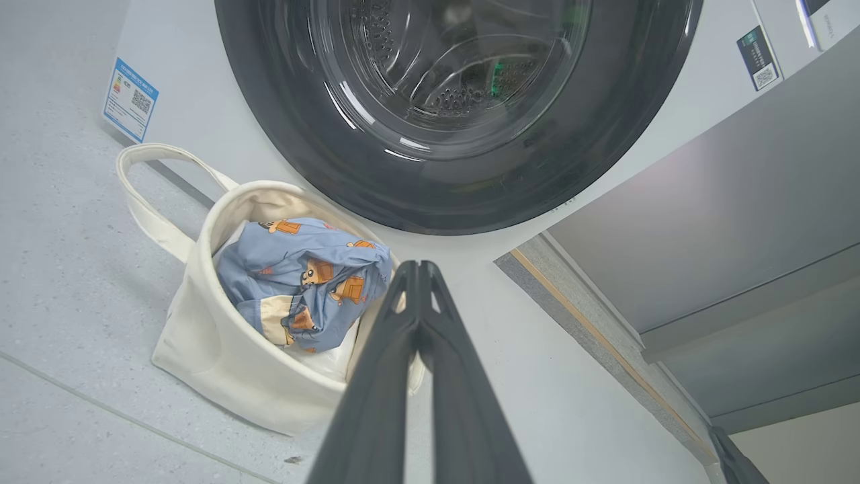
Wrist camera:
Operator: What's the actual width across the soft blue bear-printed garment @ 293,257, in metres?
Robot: 0.187m
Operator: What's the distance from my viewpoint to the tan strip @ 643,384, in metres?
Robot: 1.501m
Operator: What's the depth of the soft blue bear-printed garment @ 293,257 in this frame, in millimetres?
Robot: 373mm
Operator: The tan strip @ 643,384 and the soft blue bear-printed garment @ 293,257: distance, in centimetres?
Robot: 174.4cm
